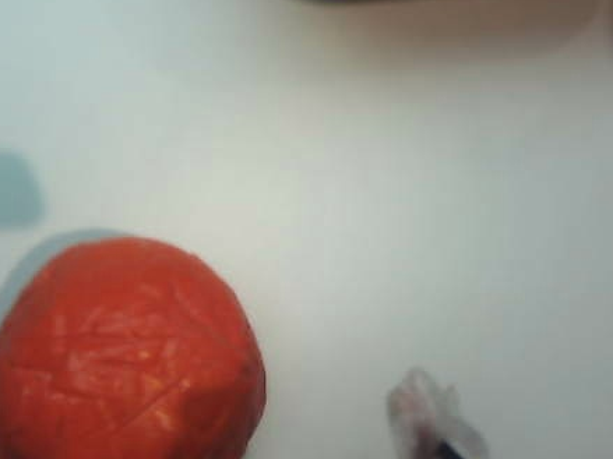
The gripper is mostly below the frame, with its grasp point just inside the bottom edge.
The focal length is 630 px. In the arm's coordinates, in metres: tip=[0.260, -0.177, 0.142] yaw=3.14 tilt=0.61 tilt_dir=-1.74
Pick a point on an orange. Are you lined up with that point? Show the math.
Orange: at (124, 381)
Spot straight below the gripper: (158, 388)
Error right in the image ≈ -0.007 m
Error up in the image ≈ 0.002 m
Image right, in the arm's axes = (cos(yaw), sin(yaw)) = (cos(3.14), sin(3.14)) = (-1.000, 0.002)
Image up, in the arm's axes = (-sin(yaw), cos(yaw)) = (-0.002, -1.000)
Move = error right · image right + error up · image up = -0.007 · (-1.000, 0.002) + 0.002 · (-0.002, -1.000) = (0.007, -0.002) m
Goal = tip + move = (0.260, -0.177) + (0.007, -0.002) = (0.267, -0.179) m
Length of the move = √(0.007² + (-0.002)²) = 0.007 m
Lined up (within 0.02 m)? 0.007 < 0.02, so yes
